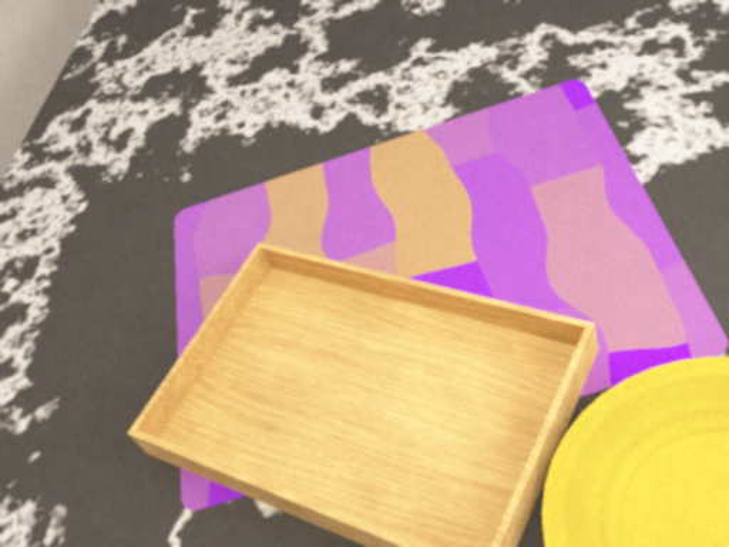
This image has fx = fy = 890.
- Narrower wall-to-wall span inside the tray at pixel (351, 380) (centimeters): 14.7
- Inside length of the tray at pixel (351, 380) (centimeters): 22.8
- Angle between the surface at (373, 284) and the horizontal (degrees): 90
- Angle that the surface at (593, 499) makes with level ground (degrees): 19
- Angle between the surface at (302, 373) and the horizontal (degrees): 0
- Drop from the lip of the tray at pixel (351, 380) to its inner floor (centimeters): 2.2
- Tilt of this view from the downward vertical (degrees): 43
